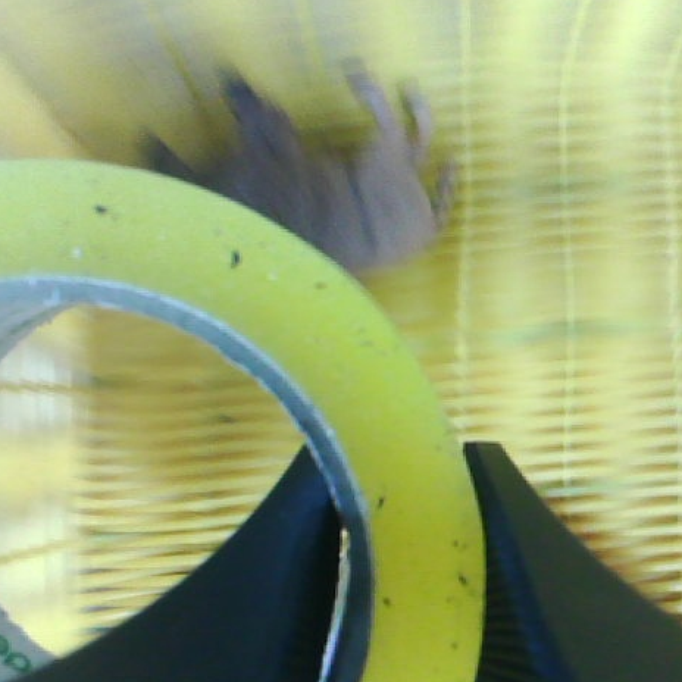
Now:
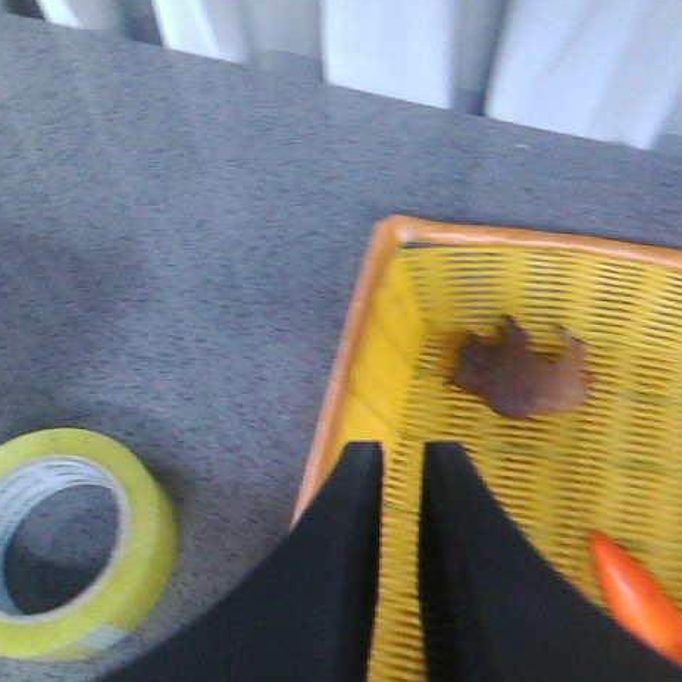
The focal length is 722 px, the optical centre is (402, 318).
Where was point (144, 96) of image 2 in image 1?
out of view
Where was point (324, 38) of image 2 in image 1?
out of view
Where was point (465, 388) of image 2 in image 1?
hidden
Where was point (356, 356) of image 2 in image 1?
out of view
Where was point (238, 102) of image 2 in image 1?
out of view
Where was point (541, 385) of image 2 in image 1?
[338, 226]
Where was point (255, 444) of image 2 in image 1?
out of view
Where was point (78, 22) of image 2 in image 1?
out of view
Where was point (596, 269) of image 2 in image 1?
out of view
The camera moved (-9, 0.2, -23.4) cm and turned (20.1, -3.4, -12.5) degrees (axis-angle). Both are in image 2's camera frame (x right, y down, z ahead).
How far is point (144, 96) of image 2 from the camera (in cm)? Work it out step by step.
Match in image 1: out of view, so can't triangulate
Estimated depth ≈ 55.7 cm
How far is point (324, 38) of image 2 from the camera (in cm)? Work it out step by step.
Match in image 1: out of view, so can't triangulate
Estimated depth ≈ 55.4 cm
